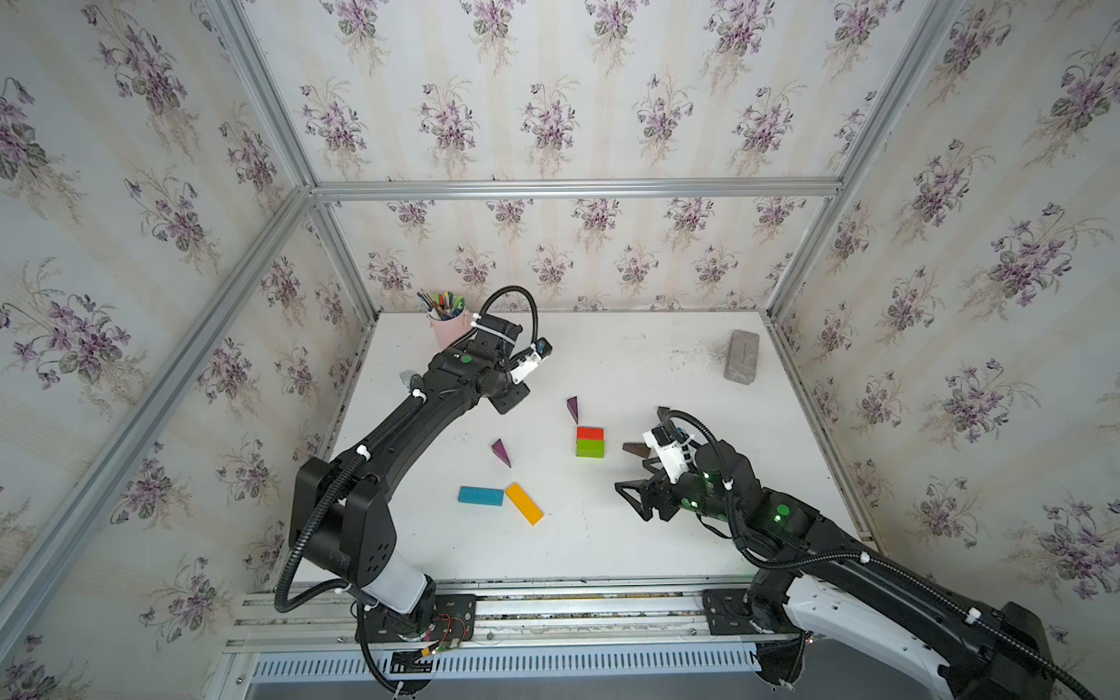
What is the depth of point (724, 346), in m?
1.153
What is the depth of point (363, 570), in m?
0.444
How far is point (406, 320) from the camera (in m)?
1.211
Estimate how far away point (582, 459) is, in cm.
93.5
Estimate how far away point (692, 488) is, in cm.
65.3
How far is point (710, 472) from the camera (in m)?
0.579
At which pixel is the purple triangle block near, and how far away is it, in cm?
(498, 447), 93.1 cm
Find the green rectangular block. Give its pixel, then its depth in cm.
(584, 447), 93.9 cm
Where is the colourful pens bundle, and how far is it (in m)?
(448, 305), 1.091 m
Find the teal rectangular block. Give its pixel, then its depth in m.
(494, 497), 0.885 m
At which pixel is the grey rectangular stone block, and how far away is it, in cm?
(741, 360), 108.5 cm
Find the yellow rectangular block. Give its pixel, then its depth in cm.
(525, 504), 88.0 cm
